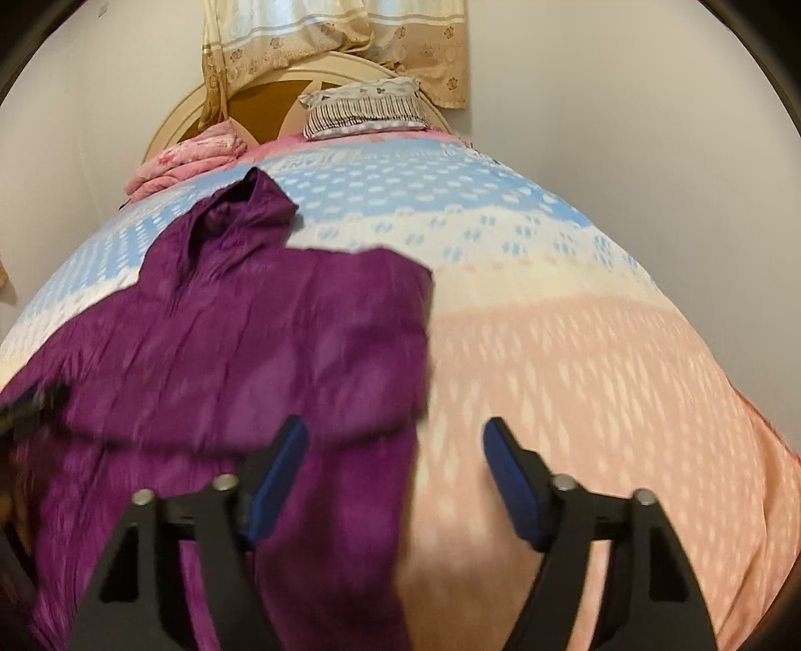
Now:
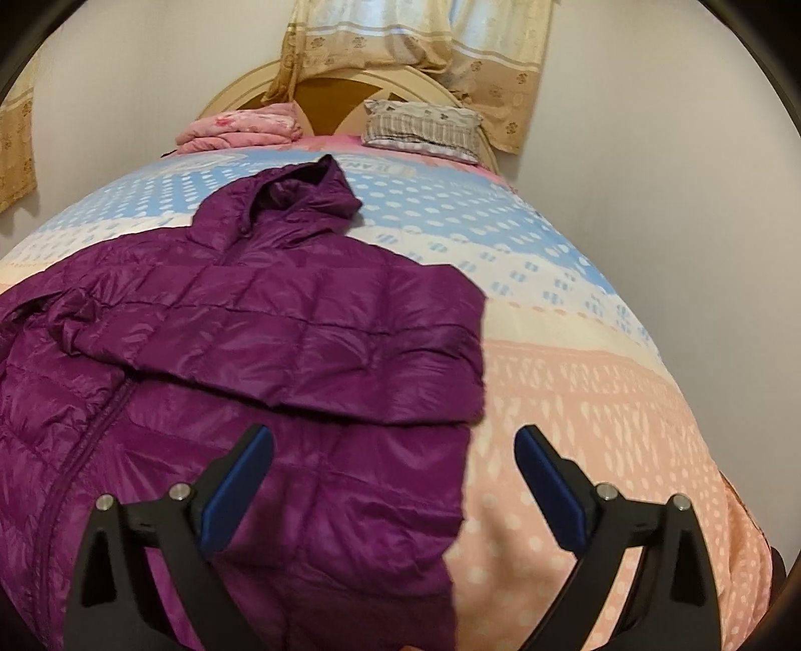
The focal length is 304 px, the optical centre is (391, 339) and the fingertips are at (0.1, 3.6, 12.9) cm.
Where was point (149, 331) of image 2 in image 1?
[111, 401]
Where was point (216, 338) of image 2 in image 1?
[163, 394]
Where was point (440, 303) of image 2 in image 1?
[369, 292]
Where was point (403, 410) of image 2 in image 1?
[340, 425]
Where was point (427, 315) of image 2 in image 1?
[356, 310]
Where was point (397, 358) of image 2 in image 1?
[329, 367]
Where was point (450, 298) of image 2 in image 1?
[380, 283]
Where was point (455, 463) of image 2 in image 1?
[403, 475]
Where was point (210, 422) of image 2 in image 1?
[166, 478]
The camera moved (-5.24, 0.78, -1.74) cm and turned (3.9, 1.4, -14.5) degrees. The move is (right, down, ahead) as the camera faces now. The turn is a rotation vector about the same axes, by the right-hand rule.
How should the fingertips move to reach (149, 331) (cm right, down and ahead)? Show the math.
Same point in image 1: (111, 401)
Lens distortion: too large to triangulate
Depth by eye ≈ 17.4 cm
Right of the camera ≈ -18.1 cm
Down from the camera ≈ -0.6 cm
Offset = (right, down, depth) − fingertips = (-18.1, -0.6, 17.4) − (0.1, 3.6, 12.9) = (-18.2, -4.2, 4.5) cm
Would the fingertips close on that exact spot? no
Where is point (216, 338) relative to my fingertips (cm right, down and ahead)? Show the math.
Same point in image 1: (163, 394)
Lens distortion: too large to triangulate
Depth by eye ≈ 18.0 cm
Right of the camera ≈ -11.8 cm
Down from the camera ≈ -0.1 cm
Offset = (right, down, depth) − fingertips = (-11.8, -0.1, 18.0) − (0.1, 3.6, 12.9) = (-11.9, -3.7, 5.1) cm
Would the fingertips close on that exact spot? no
